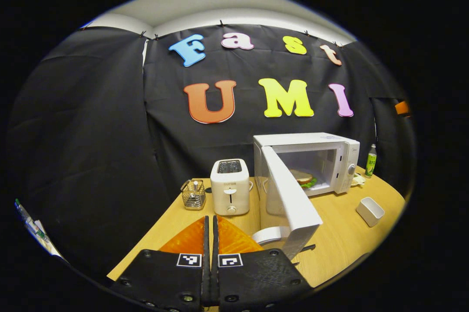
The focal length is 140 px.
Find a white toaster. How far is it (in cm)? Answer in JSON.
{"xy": [230, 170], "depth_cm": 44.0}
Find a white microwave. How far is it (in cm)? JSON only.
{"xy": [315, 161], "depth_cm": 51.5}
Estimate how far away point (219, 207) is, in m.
0.41
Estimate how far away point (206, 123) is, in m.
0.76
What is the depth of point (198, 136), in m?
0.77
